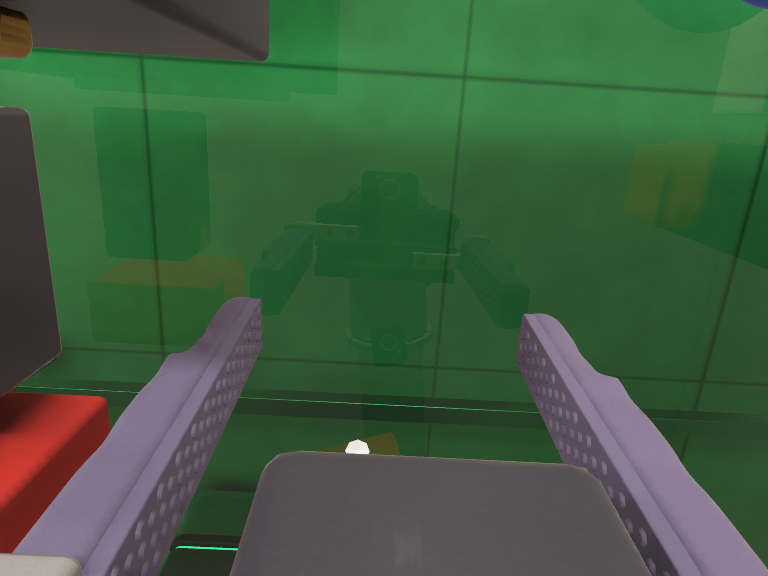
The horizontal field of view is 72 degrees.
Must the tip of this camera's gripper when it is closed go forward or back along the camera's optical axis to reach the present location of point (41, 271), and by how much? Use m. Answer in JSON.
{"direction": "back", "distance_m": 0.043}

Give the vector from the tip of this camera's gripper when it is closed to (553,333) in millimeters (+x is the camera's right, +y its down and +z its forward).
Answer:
(46, 0, -17)

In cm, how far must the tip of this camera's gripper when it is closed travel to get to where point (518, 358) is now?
4.1

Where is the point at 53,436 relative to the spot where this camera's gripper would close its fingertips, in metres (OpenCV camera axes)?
(-0.078, 0.021, -0.047)

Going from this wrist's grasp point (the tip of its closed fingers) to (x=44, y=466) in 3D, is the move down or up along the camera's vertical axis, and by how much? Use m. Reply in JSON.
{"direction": "down", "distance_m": 0.025}

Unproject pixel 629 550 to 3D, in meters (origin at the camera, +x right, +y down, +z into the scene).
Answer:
(0.019, 0.020, 0.041)

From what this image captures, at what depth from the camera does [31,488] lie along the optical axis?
109 mm

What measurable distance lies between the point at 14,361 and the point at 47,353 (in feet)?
0.039

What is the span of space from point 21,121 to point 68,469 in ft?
0.257

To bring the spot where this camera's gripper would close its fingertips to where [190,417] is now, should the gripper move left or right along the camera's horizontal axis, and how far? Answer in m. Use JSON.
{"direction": "left", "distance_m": 0.041}

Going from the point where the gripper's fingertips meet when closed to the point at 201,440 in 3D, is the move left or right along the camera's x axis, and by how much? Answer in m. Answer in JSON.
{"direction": "left", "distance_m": 0.040}

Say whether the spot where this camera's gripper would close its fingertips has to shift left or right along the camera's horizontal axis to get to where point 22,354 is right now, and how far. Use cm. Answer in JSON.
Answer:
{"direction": "left", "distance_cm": 8.4}

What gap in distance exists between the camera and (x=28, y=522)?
4.29 inches

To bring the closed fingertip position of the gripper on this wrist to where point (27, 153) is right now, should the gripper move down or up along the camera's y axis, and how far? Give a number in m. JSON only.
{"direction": "up", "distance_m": 0.043}

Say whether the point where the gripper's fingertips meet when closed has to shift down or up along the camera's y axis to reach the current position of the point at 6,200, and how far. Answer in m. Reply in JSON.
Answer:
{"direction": "up", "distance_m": 0.032}

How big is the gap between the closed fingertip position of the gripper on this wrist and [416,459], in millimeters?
119

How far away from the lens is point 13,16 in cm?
6.4

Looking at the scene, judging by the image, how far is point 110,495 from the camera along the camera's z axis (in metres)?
0.084

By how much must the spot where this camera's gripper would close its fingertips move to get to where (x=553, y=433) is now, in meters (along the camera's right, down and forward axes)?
(0.040, 0.023, -0.035)
